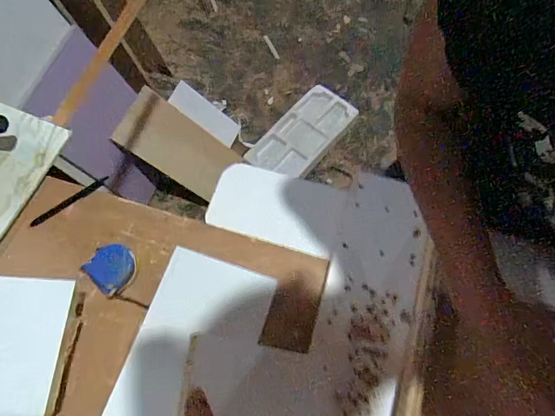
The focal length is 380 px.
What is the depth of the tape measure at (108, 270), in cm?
55.9
